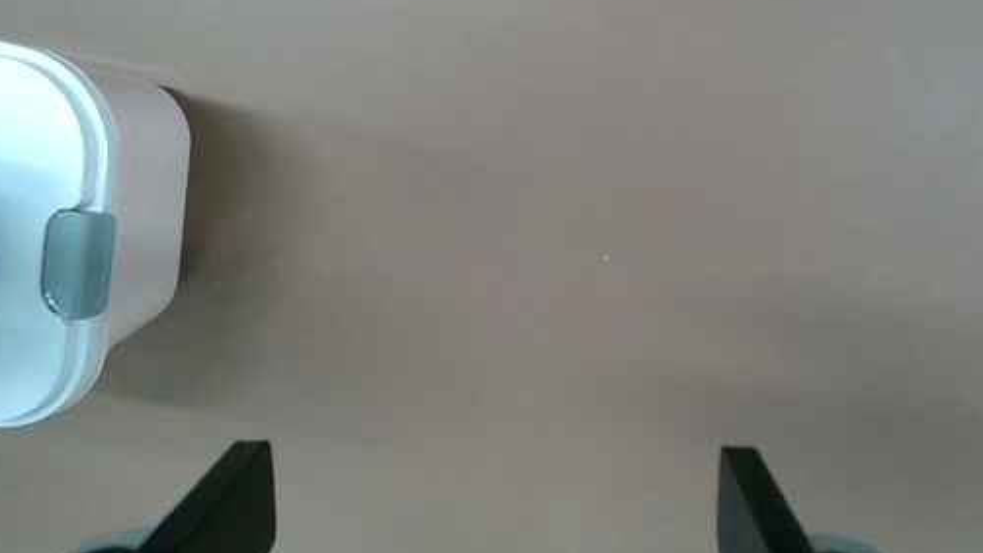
1. If I want the jaws centered on the lid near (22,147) vertically in the wrist view, how far up or down do I go (cm)?
up: 5.2cm
2. Should the jaws be shifted right to match up with the lid? Answer yes or no.
no
3. What forward distance along the gripper's axis separates the fingertips from the lid (cm)?
approx. 29.0cm
